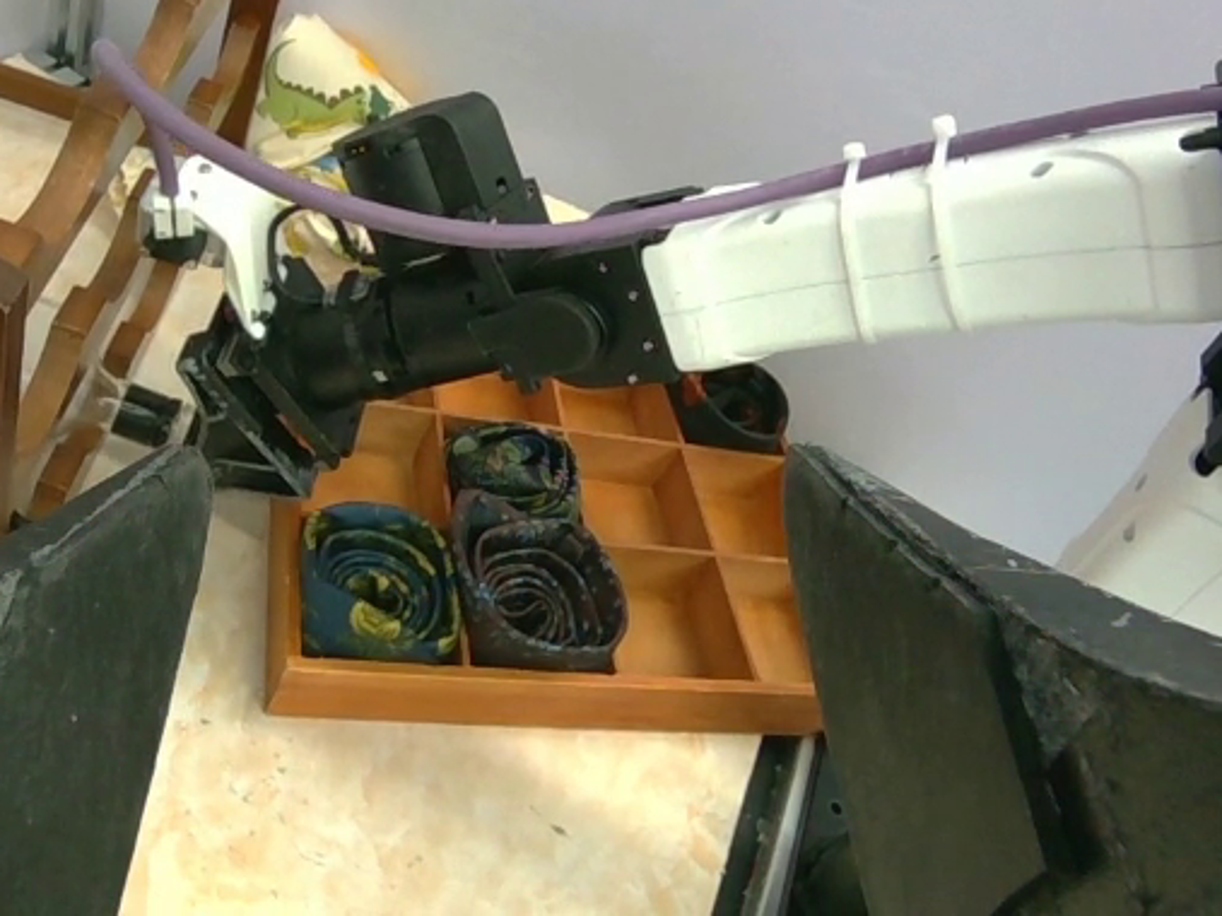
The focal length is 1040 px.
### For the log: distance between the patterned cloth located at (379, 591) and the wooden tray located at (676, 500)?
0.222 meters

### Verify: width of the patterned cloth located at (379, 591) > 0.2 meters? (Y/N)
N

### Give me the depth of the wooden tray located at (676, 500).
0.662 meters

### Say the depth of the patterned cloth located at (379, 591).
0.526 meters

